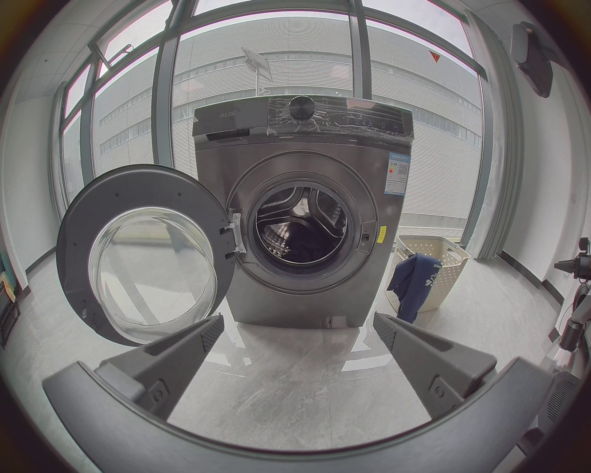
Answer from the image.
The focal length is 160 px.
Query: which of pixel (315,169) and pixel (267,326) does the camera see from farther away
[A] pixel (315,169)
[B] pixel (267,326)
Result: [B] pixel (267,326)
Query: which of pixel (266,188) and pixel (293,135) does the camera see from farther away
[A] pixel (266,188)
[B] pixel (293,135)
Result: [A] pixel (266,188)
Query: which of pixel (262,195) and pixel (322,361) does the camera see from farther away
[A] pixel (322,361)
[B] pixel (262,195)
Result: [A] pixel (322,361)
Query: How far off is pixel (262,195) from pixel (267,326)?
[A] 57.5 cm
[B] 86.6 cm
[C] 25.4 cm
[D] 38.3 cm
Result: [A] 57.5 cm
